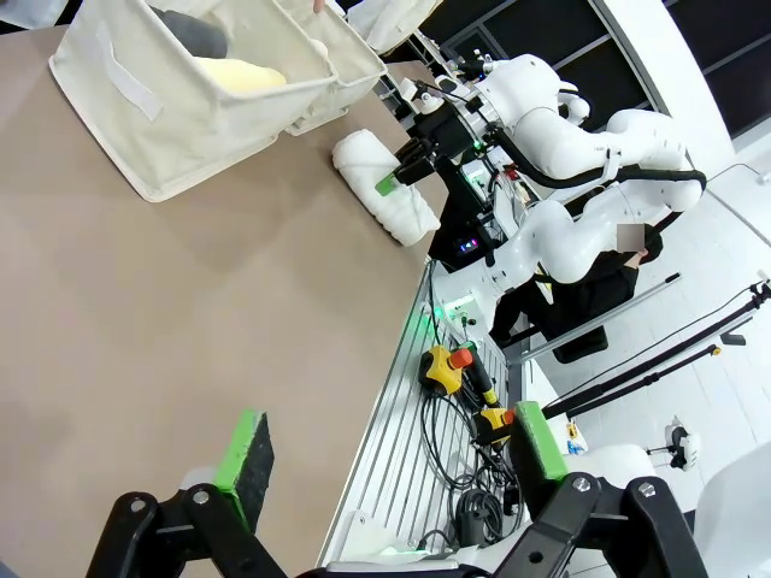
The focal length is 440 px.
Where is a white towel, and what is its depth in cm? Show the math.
Pixel: (386, 199)
Edges: (346, 136), (419, 239)
Size in the image = √((419 - 346)² + (239 - 136)²) = 126 px
Actual size ≈ 20.7 cm
Depth = focal length · actual size / size in the image = 440 · 20.7 / 126 = 72.3 cm
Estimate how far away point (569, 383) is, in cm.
281.1
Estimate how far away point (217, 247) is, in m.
0.410
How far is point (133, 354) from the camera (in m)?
0.290
